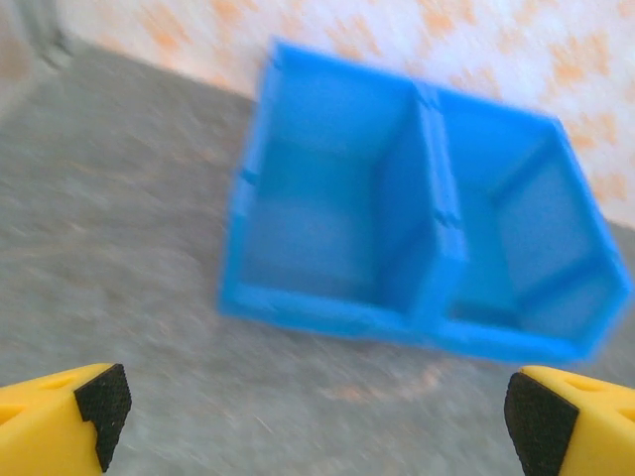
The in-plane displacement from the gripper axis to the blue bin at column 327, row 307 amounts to 0.7 cm right and 9.7 cm down.
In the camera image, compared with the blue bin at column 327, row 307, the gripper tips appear lower.
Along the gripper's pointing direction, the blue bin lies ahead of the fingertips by 16.5 cm.
